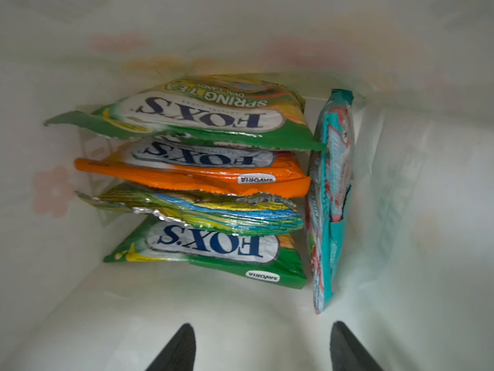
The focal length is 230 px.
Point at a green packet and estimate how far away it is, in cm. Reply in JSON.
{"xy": [262, 258], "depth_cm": 16.4}
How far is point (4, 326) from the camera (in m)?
0.111
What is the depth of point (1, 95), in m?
0.094
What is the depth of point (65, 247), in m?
0.134
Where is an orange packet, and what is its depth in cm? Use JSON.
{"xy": [157, 163], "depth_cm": 14.6}
